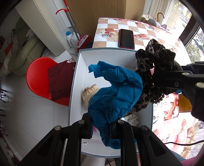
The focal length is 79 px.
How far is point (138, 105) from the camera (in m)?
0.095
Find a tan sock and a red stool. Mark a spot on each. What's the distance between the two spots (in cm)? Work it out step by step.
Tan sock: at (89, 92), depth ≈ 23.1 cm
Red stool: at (37, 79), depth ≈ 44.3 cm
Difference across the image ≈ 44.2 cm
Depth difference = 44.3 - 23.1 = 21.2 cm
Total distance = sqrt(difference across the image^2 + depth difference^2) = sqrt(44.2^2 + 21.2^2) = 49.0 cm
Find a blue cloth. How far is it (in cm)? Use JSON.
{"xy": [115, 92], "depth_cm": 7.1}
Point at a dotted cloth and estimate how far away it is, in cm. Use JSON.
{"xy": [133, 119], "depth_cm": 20.5}
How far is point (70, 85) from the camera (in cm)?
54.8
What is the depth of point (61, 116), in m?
0.816
